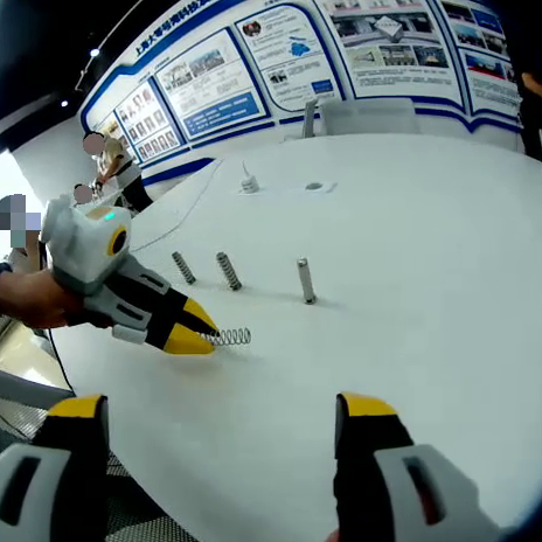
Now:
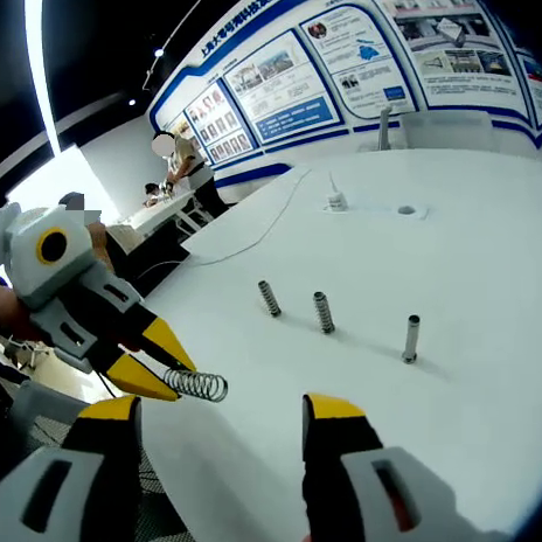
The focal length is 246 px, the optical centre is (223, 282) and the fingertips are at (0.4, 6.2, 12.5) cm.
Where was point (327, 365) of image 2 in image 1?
[236, 314]
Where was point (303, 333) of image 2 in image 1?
[213, 293]
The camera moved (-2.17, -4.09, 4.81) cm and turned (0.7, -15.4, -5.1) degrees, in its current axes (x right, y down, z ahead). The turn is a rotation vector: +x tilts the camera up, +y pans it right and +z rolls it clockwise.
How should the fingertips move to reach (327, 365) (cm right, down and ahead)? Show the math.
Same point in image 1: (236, 314)
Lens distortion: too large to triangulate
Estimated depth ≈ 23.9 cm
Right of the camera ≈ 11.3 cm
Down from the camera ≈ 8.9 cm
Offset = (right, down, depth) − fingertips = (11.3, 8.9, 23.9) − (0.4, 6.2, 12.5) = (10.9, 2.7, 11.4) cm
Would the fingertips close on that exact spot? no
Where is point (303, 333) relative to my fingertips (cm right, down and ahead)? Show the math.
Same point in image 1: (213, 293)
Lens distortion: too large to triangulate
Estimated depth ≈ 29.3 cm
Right of the camera ≈ 10.0 cm
Down from the camera ≈ 6.4 cm
Offset = (right, down, depth) − fingertips = (10.0, 6.4, 29.3) − (0.4, 6.2, 12.5) = (9.6, 0.2, 16.8) cm
Would the fingertips close on that exact spot? no
